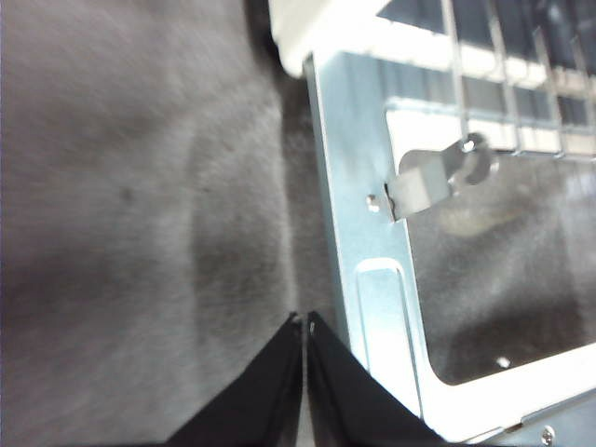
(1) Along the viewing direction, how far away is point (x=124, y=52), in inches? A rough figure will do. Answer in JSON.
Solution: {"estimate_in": 6}
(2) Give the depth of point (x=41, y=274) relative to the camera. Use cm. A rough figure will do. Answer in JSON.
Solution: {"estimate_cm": 13}
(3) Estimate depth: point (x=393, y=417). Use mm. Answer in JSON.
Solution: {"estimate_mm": 71}
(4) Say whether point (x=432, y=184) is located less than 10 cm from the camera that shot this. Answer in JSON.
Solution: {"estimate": false}
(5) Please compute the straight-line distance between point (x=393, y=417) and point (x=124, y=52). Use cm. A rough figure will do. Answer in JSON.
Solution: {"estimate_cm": 15}
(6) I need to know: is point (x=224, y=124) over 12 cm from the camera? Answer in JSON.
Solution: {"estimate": true}
